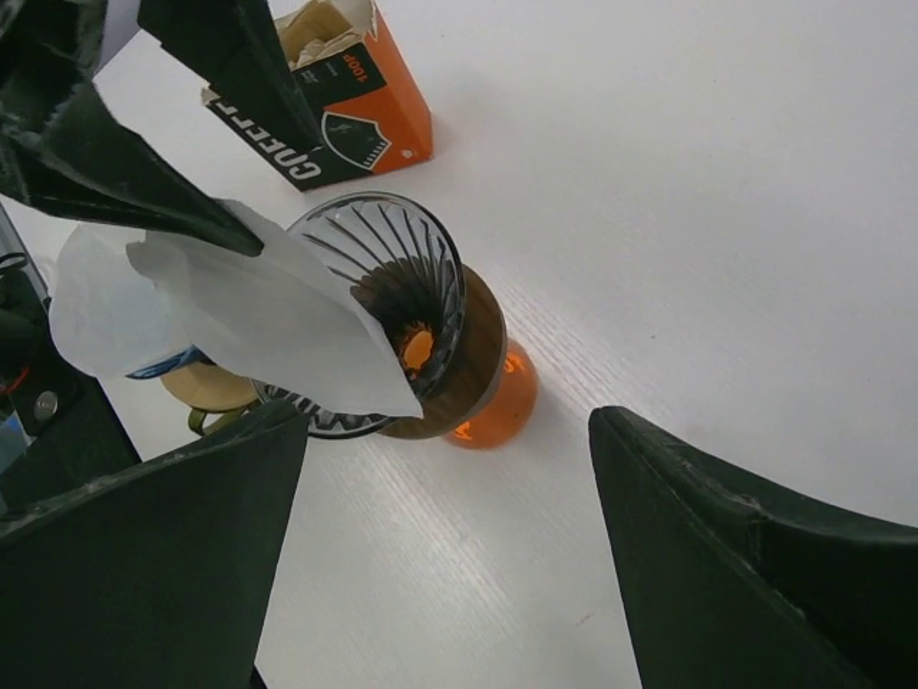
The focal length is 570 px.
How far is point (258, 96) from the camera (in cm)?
21.6
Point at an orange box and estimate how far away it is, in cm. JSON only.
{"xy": [342, 53], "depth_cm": 38.5}
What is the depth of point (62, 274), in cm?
33.4
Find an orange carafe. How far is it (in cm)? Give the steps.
Location: (502, 419)
Edge pixels: (473, 449), (531, 360)
Span in pixels = √((531 - 473)² + (449 - 360)²) = 106 px
True span ≈ 7.6 cm
Distance from the camera = focal length × true span / span in pixels = 570 × 7.6 / 106 = 40.9 cm
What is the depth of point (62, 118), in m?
0.135
